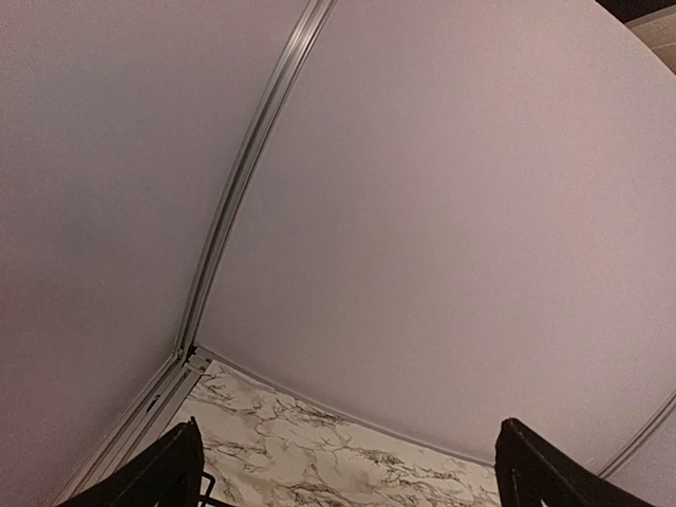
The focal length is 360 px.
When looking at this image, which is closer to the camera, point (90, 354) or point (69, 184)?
point (69, 184)

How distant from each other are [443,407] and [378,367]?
176 mm

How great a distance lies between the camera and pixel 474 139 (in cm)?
51.9

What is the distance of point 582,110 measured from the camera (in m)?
0.476

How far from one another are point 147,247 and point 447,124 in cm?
46.4

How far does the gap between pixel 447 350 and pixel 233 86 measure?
56.9cm

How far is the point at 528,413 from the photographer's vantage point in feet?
2.247

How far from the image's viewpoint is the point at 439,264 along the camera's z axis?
1.946 ft

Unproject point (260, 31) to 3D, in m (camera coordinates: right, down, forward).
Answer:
(-0.103, -0.279, 0.365)

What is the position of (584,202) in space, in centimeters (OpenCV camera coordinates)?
(42.4, -10.4, 52.8)

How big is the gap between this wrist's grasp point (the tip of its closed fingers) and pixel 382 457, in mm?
637

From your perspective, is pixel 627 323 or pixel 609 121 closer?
pixel 609 121

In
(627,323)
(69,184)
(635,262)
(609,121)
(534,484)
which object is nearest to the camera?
(534,484)

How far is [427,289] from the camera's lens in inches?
24.03

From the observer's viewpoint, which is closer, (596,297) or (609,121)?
(609,121)

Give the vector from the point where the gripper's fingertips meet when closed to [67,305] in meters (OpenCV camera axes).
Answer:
(-0.263, -0.011, 0.172)

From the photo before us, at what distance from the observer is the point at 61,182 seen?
20.0 centimetres

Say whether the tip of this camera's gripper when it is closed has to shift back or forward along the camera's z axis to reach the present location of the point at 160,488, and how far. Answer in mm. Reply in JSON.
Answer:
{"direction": "back", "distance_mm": 25}

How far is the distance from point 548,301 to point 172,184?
0.647 meters

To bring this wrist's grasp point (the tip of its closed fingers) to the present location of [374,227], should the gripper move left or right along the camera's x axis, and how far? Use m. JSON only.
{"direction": "right", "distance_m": 0.048}

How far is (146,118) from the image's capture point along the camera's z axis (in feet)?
0.867

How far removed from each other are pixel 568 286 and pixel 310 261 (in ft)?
1.594

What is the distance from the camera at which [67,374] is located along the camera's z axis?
29.8 centimetres

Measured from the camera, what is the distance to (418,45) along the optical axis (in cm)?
47.8

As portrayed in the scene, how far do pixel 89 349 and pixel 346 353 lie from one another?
0.456 meters

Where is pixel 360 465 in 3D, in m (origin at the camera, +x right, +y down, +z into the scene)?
(0.030, 0.380, 0.591)

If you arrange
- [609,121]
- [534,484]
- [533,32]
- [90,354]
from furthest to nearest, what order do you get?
[609,121] → [533,32] → [90,354] → [534,484]
